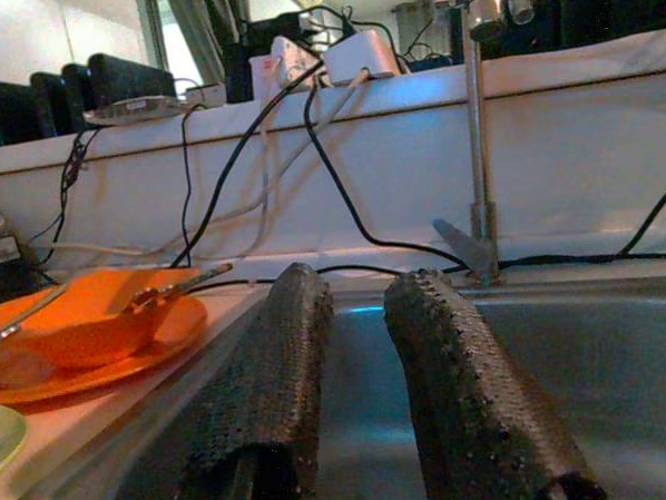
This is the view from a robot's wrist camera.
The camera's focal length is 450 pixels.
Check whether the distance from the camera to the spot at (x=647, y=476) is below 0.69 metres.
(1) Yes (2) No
1

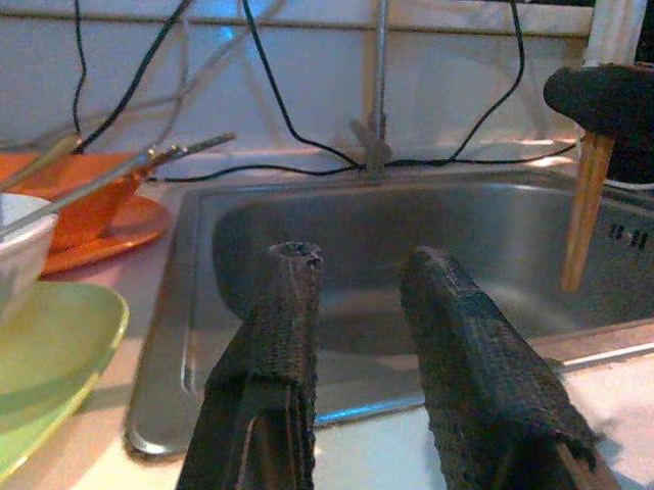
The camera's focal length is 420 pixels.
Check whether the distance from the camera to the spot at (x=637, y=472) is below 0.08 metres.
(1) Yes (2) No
2

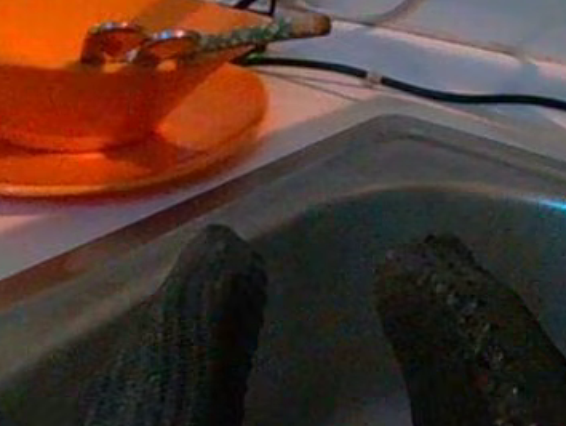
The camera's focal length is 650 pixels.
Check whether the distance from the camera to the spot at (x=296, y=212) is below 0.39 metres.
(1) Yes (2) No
1

